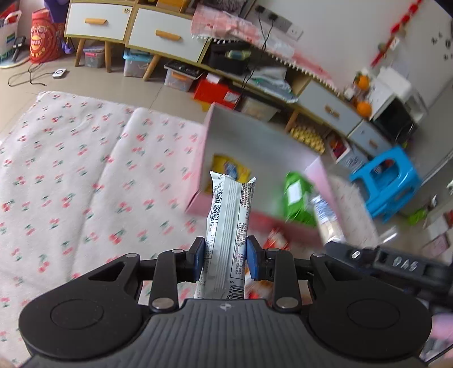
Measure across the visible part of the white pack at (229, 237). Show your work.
Real span ≈ 2.6 cm
Edge pixels: (206, 235), (245, 239)
Span in the image = √((245 - 206)² + (239 - 235)²) = 39 px
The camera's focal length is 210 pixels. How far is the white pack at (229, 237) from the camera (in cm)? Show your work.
Distance = focal length · real span / span in the image = 210 · 2.6 / 39 = 14.0 cm
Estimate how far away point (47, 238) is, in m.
0.158
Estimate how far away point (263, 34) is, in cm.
78.6
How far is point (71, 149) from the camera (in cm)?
22.5
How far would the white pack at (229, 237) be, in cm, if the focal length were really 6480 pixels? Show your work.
Distance = focal length · real span / span in the image = 6480 · 2.6 / 39 = 432.0 cm
